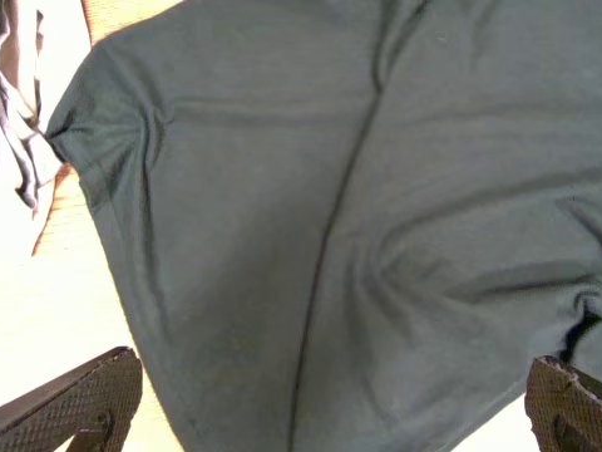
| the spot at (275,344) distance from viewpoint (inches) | 13.9 |
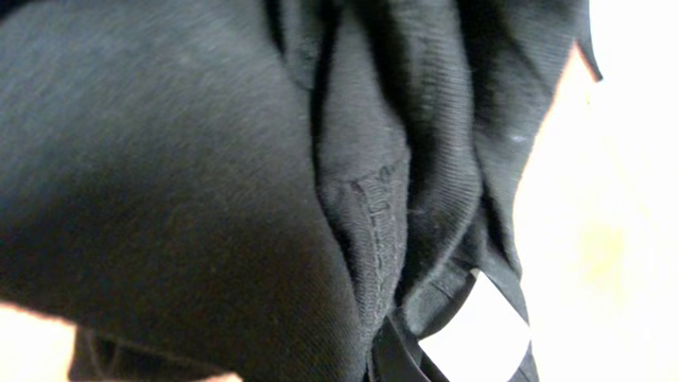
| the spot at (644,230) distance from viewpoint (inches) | 17.5 |
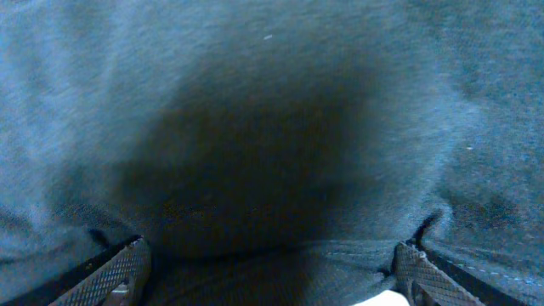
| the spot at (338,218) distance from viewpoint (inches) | 3.8 |
